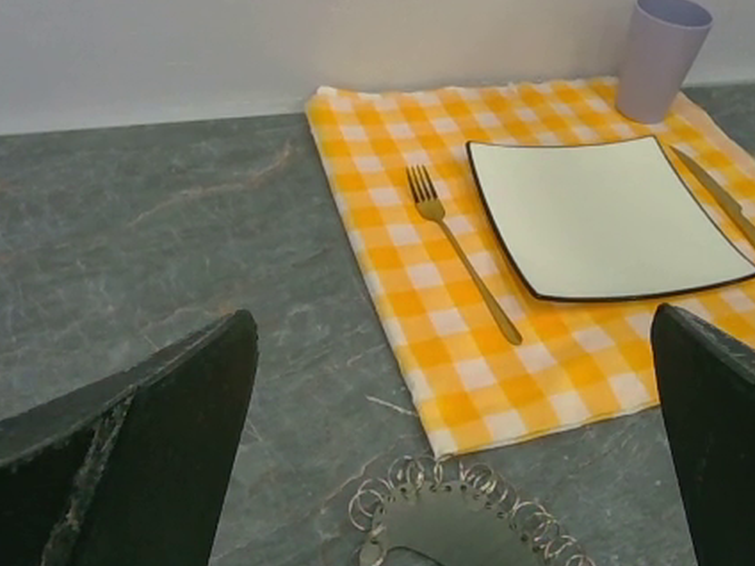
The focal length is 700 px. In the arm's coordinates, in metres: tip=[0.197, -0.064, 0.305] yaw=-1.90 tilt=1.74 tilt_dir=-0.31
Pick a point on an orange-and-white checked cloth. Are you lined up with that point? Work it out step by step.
Orange-and-white checked cloth: pixel (483, 392)
Where the gripper would land, going straight down: below the image
Error right in the image ~ 0.051 m
Error up in the image ~ 0.201 m
Image right, in the arm's axes = (cos(yaw), sin(yaw)) = (cos(-1.90), sin(-1.90)) = (-0.323, -0.946)
Image up, in the arm's axes = (-sin(yaw), cos(yaw)) = (0.946, -0.323)
Move = error right * image right + error up * image up = 0.051 * (-0.323, -0.946) + 0.201 * (0.946, -0.323) = (0.174, -0.113) m
Goal = tip + move = (0.197, -0.064) + (0.174, -0.113) = (0.371, -0.177) m
Length of the move = sqrt(0.174**2 + (-0.113)**2) = 0.207 m
Lined up (within 0.02 m)? 0.207 >= 0.02, so no
